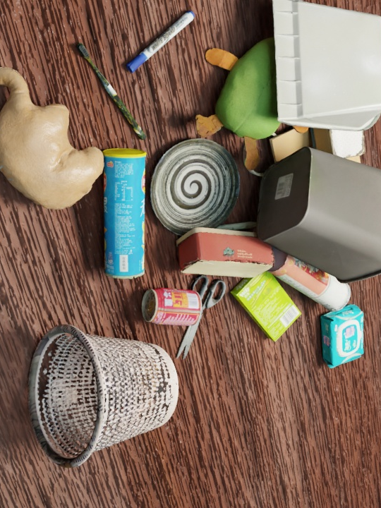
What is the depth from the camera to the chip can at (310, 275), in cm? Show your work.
Edges: (271, 251), (351, 294)
True span across the view ≈ 18.4 cm
Span in the image = √((351 - 271)² + (294 - 251)²) = 91 px
Focal length ≈ 650 px
Depth = focal length × true span / span in the image = 650 × 18.4 / 91 = 131.4 cm
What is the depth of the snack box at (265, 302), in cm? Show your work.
Edges: (244, 278), (288, 329)
True span across the view ≈ 13.6 cm
Span in the image = √((288 - 244)² + (329 - 278)²) = 67 px
Depth = focal length × true span / span in the image = 650 × 13.6 / 67 = 131.9 cm
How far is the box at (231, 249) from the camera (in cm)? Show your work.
Edges: (177, 250), (273, 256)
True span across the view ≈ 17.7 cm
Span in the image = √((273 - 177)² + (256 - 250)²) = 96 px
Depth = focal length × true span / span in the image = 650 × 17.7 / 96 = 119.8 cm
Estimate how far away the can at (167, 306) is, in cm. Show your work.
Edges: (141, 305), (201, 309)
True span across the view ≈ 11.1 cm
Span in the image = √((201 - 141)² + (309 - 305)²) = 60 px
Depth = focal length × true span / span in the image = 650 × 11.1 / 60 = 120.2 cm
